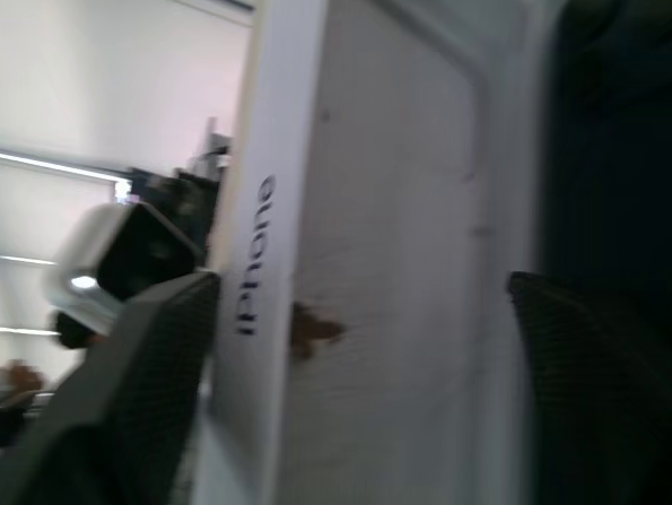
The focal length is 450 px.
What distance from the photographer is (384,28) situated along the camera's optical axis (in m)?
0.111

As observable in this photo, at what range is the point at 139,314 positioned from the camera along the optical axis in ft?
0.234

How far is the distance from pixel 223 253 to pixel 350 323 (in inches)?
1.36

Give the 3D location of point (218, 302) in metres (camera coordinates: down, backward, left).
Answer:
(0.011, -0.099, 0.026)

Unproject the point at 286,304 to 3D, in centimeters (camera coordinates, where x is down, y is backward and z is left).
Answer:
(1.0, -8.4, 0.9)

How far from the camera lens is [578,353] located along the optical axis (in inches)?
2.95

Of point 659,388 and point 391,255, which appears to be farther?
point 391,255

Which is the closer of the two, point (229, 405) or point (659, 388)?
point (659, 388)

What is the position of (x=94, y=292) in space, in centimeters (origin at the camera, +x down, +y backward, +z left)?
(1.3, -14.9, 8.2)

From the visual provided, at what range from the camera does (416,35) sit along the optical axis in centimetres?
12.0

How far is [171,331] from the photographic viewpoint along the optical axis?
0.240 ft

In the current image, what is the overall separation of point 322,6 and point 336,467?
96 millimetres

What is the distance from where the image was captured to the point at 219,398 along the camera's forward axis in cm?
9.3

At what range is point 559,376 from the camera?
0.081m

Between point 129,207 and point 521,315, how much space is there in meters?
0.143

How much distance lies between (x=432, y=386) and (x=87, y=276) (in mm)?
118

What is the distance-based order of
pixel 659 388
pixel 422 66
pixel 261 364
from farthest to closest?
pixel 422 66, pixel 261 364, pixel 659 388

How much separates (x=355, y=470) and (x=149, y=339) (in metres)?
0.051

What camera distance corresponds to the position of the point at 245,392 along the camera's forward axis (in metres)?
0.087

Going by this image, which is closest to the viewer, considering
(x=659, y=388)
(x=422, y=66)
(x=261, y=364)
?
(x=659, y=388)

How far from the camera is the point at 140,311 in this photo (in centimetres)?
7.2

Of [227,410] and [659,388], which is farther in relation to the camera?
[227,410]

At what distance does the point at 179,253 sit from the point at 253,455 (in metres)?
0.115
